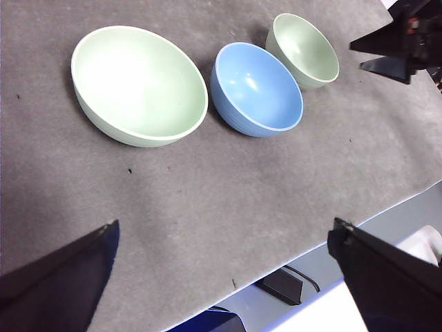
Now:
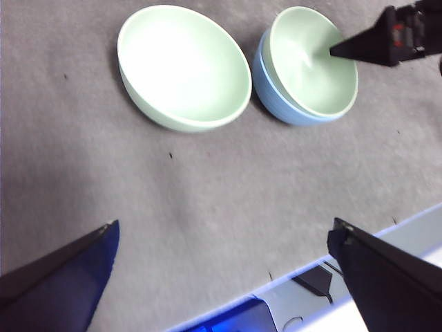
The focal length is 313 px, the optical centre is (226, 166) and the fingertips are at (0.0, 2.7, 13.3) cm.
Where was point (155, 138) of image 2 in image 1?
[112, 155]
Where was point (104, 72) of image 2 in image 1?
[59, 91]
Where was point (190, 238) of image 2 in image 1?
[151, 252]
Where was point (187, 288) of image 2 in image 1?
[149, 302]
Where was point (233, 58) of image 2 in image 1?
[189, 75]
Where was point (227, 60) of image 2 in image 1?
[183, 77]
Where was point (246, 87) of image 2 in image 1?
[203, 102]
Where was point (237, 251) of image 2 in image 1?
[199, 261]
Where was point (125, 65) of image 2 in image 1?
[80, 84]
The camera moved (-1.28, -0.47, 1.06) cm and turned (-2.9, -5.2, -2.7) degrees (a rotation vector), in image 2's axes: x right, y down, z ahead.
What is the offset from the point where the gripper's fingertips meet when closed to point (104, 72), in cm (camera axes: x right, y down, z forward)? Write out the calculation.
In image 1: (59, 91)
Lens distortion: small
Without the rotation = (59, 91) rotated by (2.9, 5.2, 2.7) degrees = (96, 71)
Disparity in x = 96 − 104 = -8 px, too small to triangulate
Estimated depth ≈ 32.9 cm
Right of the camera = (x − centre x) × depth ÷ focal length = (104 − 226) × 32.9 ÷ 313 = -12.8 cm
Down from the camera = (y − centre y) × depth ÷ focal length = (72 − 166) × 32.9 ÷ 313 = -9.9 cm
Offset = (right, down, depth) − fingertips = (-12.8, -9.9, 32.9) − (0.0, 2.7, 13.3) = (-12.8, -12.6, 19.6) cm
If I closed now, would that point be between the fingertips? no
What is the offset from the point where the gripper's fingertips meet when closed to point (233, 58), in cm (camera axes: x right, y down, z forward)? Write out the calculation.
In image 1: (189, 75)
Lens distortion: small
Without the rotation = (189, 75) rotated by (2.9, 5.2, 2.7) degrees = (222, 57)
Disparity in x = 222 − 233 = -11 px
Pixels from centre = 222 − 226 = -4 px
Depth = (focal length × move right − pixels from centre × move ahead) ÷ disparity = (313 × (-1.28) − (-4) × 1.06) ÷ (-11) = (-400.64 − (-4.24)) ÷ (-11) = -396.4 ÷ (-11) = 36.0 cm
Right of the camera = (x − centre x) × depth ÷ focal length = (233 − 226) × 36.0 ÷ 313 = 0.8 cm
Down from the camera = (y − centre y) × depth ÷ focal length = (58 − 166) × 36.0 ÷ 313 = -12.4 cm
Offset = (right, down, depth) − fingertips = (0.8, -12.4, 36.0) − (0.0, 2.7, 13.3) = (0.8, -15.1, 22.7) cm
If I closed now, would that point be between the fingertips? no
